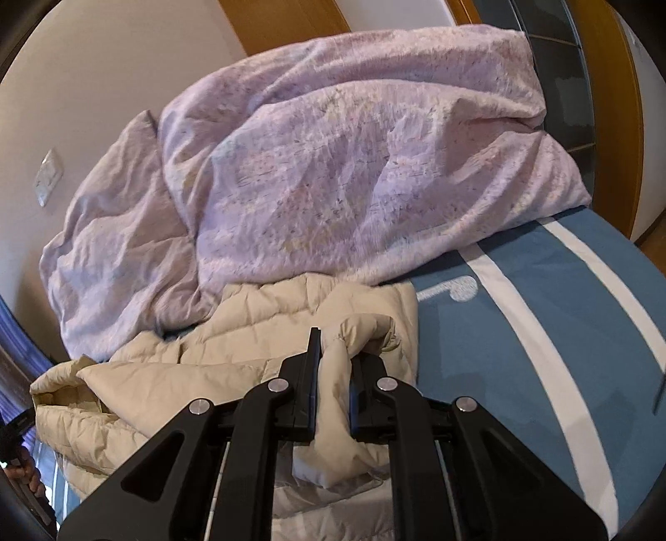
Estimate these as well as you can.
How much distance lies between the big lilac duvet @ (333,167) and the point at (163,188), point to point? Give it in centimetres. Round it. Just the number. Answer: 27
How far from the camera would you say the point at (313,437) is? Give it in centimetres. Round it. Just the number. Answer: 7
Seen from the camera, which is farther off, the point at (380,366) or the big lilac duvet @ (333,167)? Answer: big lilac duvet @ (333,167)
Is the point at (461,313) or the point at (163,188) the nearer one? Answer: point at (461,313)
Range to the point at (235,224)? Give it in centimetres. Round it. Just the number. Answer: 28
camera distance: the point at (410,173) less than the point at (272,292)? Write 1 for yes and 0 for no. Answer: 1
